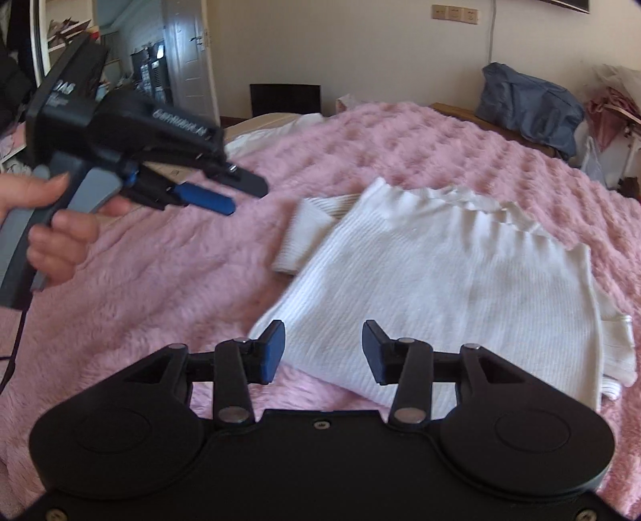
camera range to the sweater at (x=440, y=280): 26.4cm
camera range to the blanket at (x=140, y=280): 29.1cm
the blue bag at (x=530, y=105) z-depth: 94.0cm
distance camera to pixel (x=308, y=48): 166.0cm
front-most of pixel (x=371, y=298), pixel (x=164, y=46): pixel (x=371, y=298)
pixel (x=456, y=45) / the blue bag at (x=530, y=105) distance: 53.7cm
